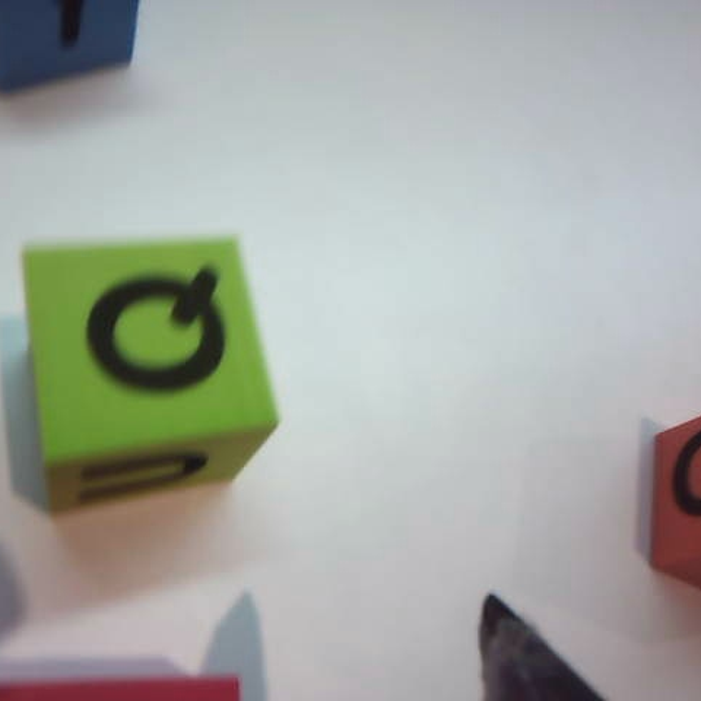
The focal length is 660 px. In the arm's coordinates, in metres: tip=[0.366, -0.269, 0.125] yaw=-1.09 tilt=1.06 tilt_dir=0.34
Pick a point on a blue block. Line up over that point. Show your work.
Blue block: at (25, 43)
Going straight down, the gripper lands at: (152, 673)
Offset right in the picture ≈ -0.064 m
Offset up in the picture ≈ 0.176 m
Picture right, in the arm's axes = (cos(yaw), sin(yaw)) = (cos(-1.09), sin(-1.09)) = (0.462, -0.887)
Picture up, in the arm's axes = (-sin(yaw), cos(yaw)) = (0.887, 0.462)
Move = offset right · picture right + offset up · picture up = -0.064 · (0.462, -0.887) + 0.176 · (0.887, 0.462) = (0.127, 0.138) m
Goal = tip + move = (0.366, -0.269) + (0.127, 0.138) = (0.493, -0.131) m
Length of the move = √(0.127² + 0.138²) = 0.188 m
Already lined up (within 0.02 m)? 0.188 ≥ 0.02, so no
